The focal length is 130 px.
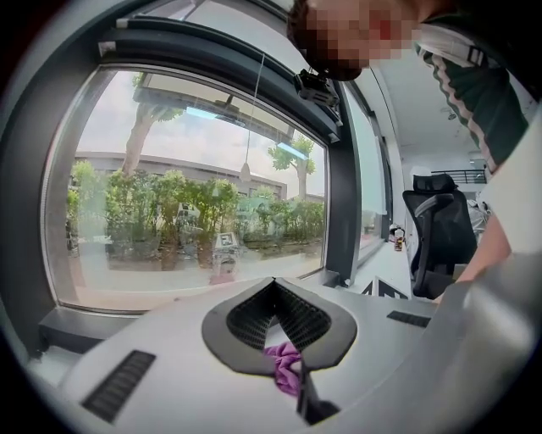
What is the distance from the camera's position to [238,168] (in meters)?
0.30

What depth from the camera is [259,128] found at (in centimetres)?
32.8

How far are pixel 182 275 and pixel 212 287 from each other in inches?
2.99

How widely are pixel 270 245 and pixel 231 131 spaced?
32.6 centimetres

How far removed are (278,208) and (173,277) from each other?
0.32 meters

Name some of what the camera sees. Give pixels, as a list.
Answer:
- cloth (286,367)

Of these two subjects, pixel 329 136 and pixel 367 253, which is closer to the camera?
pixel 329 136

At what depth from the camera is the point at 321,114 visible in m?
0.38

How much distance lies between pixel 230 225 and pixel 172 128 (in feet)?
0.84

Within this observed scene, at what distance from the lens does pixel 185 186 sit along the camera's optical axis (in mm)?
233

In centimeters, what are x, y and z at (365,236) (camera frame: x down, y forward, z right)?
(17.2, 93.1, 79.2)

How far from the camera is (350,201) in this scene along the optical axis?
1.469 feet

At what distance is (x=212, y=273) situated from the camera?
0.887ft

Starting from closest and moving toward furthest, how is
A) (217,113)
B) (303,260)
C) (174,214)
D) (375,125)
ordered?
1. (174,214)
2. (217,113)
3. (303,260)
4. (375,125)

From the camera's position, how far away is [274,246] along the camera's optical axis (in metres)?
0.38

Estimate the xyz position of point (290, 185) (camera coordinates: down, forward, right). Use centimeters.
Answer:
(-10.0, 40.8, 6.3)

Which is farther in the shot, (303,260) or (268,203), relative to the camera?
(303,260)

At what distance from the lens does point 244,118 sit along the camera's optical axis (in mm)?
297
